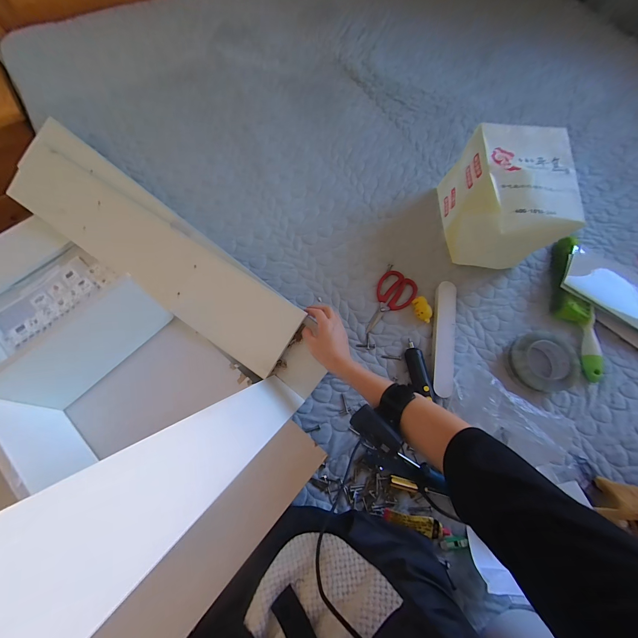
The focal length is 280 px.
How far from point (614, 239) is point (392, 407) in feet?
2.478

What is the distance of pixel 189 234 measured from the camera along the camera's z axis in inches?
23.41

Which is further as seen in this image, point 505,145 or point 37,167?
point 37,167

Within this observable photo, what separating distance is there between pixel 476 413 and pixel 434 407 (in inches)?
8.62

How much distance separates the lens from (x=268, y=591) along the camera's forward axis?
1.170 ft

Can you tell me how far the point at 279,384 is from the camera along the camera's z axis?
1.768 feet

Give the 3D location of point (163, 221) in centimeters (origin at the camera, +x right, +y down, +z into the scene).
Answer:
(-32.7, -20.6, 59.9)

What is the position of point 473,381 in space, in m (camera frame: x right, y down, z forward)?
(0.310, 0.126, 0.570)

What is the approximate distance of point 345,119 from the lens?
80.8 centimetres

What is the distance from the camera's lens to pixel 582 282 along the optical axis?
0.787 metres

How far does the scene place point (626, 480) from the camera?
521 millimetres

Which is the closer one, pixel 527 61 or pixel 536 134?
pixel 536 134

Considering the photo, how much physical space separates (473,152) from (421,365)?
0.457 metres

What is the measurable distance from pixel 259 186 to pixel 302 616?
0.805 meters

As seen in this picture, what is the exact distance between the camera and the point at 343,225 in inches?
27.64

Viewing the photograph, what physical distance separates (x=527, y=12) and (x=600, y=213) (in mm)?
801

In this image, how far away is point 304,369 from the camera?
21.98 inches

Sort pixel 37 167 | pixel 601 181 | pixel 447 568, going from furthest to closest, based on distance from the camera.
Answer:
pixel 601 181 → pixel 37 167 → pixel 447 568

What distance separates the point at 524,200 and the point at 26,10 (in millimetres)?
1367

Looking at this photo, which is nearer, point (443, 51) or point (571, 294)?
point (571, 294)

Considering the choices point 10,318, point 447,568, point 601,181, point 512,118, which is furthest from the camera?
point 512,118

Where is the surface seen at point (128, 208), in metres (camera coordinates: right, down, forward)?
(-0.406, -0.235, 0.606)

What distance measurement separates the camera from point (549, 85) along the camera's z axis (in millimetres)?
845
